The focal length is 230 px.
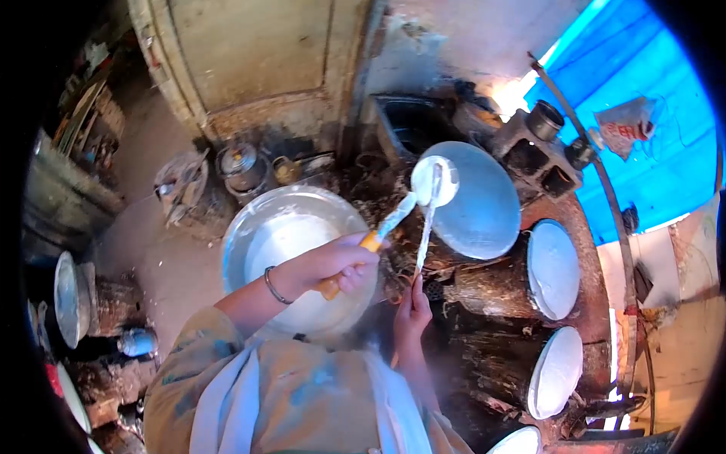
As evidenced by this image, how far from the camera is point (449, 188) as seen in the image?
43.6cm

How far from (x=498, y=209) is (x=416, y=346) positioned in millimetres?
454

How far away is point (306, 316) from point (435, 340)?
0.845 m

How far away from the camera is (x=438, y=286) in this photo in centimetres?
107.5

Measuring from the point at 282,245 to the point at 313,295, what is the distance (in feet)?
0.679

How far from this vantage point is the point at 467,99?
943 mm

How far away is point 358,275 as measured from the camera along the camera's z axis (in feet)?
1.012

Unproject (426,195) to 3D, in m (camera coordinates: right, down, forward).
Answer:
(0.115, -0.058, 0.418)

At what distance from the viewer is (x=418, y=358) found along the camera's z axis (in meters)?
0.382

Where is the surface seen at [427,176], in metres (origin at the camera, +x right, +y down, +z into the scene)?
(0.119, -0.097, 0.421)

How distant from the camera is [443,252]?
61.2 centimetres

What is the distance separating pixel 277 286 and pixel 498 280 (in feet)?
2.526

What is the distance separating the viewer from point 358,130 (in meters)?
1.254

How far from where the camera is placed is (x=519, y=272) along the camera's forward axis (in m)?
0.632

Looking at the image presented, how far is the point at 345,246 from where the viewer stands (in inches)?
12.44

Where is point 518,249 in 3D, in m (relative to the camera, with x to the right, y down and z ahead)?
(0.518, 0.067, 0.654)

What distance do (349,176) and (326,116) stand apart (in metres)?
0.398

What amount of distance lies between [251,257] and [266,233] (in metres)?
0.099
